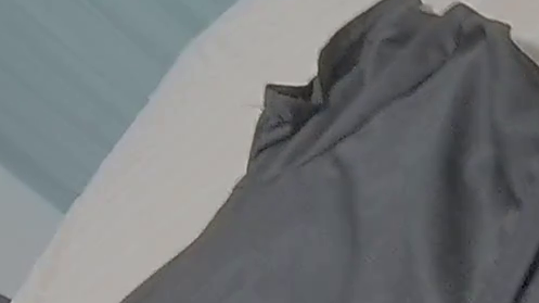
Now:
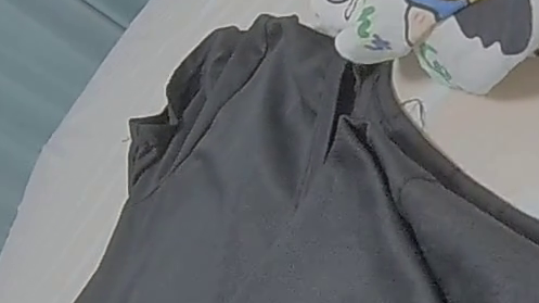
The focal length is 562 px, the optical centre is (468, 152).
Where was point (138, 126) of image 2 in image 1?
[275, 94]
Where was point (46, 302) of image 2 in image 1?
[137, 233]
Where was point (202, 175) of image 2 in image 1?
[336, 195]
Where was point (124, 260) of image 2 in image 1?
[220, 254]
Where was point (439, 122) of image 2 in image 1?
out of view
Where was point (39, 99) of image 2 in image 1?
out of view
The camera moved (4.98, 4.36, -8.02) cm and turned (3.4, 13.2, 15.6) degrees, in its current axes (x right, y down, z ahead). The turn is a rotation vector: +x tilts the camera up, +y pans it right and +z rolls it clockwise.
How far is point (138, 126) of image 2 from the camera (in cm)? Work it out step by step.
Match in image 1: (275, 94)
Lens distortion: too large to triangulate
Depth by eye: about 36.6 cm
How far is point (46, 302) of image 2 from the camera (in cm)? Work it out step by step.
Match in image 1: (137, 233)
Lens distortion: too large to triangulate
Depth by eye: about 45.1 cm
